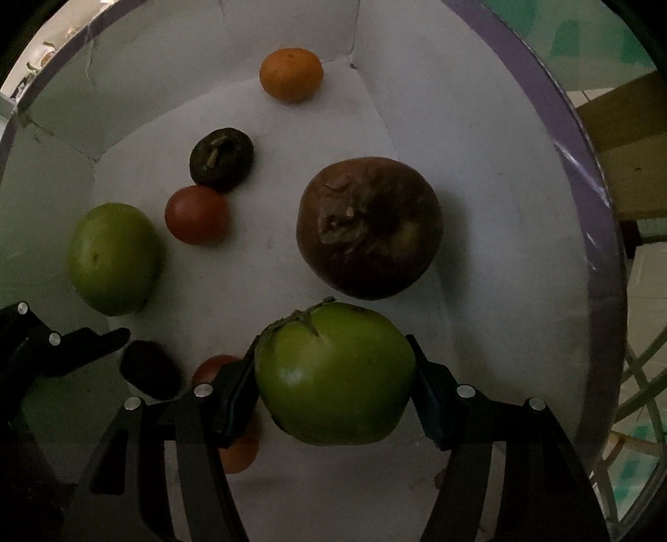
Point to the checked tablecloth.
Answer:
(591,37)

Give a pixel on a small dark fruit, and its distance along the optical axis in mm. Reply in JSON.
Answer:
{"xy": [220, 158], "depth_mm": 126}

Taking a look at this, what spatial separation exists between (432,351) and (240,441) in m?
0.129

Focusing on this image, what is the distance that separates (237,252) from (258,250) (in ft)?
0.043

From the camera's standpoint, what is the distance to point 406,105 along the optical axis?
0.389ft

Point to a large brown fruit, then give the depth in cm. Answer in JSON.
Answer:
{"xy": [369, 227], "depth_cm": 9.2}

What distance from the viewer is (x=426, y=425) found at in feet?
0.257

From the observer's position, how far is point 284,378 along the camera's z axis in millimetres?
82

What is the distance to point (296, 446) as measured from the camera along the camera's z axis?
14.5 cm

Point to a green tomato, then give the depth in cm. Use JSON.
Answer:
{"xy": [333, 375], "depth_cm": 7.9}

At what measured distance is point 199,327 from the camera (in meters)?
0.145

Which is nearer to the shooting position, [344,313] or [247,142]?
[344,313]

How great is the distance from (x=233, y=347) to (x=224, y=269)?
0.158 feet

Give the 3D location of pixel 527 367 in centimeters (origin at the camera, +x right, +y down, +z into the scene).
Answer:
(8.4, 3.9, 8.4)

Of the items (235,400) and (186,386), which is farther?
(186,386)

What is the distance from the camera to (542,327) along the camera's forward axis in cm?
7.4

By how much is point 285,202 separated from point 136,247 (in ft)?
0.300

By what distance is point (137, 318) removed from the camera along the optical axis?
5.59 inches

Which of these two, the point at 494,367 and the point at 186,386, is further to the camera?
the point at 186,386

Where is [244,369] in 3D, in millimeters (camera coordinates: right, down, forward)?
(-37, 38, 96)

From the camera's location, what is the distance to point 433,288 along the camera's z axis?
0.497ft
